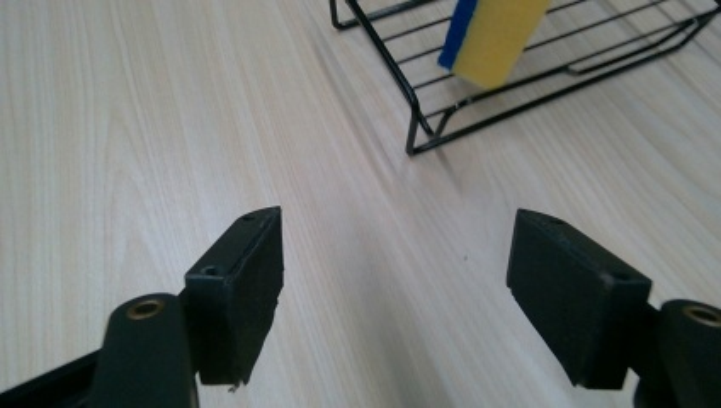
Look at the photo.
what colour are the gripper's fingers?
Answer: the gripper's fingers are black.
Find the depth of the point at column 643, row 301. Answer in mm. Format: JSON
Answer: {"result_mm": 65}
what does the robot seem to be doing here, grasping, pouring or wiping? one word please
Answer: grasping
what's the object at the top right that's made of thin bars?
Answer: it's a wire rack.
